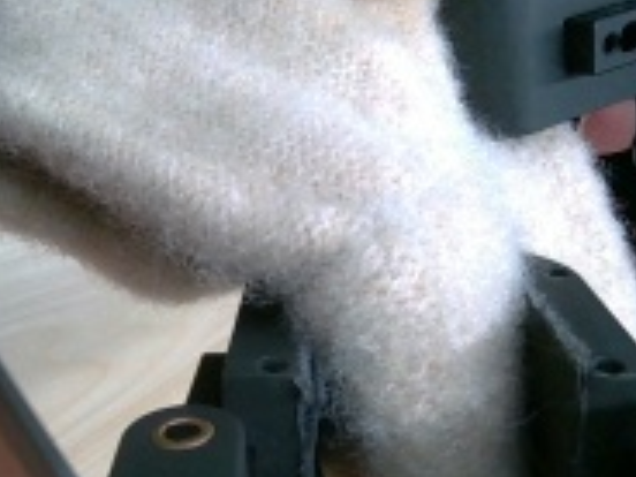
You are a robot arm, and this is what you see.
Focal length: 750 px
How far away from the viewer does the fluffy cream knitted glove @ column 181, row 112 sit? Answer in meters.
About 0.100 meters from the camera.
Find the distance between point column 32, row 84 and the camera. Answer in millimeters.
Somewhere near 85 millimeters.
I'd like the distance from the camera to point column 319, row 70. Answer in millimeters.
About 105 millimeters.
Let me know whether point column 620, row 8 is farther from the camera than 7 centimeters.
yes
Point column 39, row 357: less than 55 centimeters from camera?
yes
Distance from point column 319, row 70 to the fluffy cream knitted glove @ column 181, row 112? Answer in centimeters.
About 2.0 centimeters, straight-line.
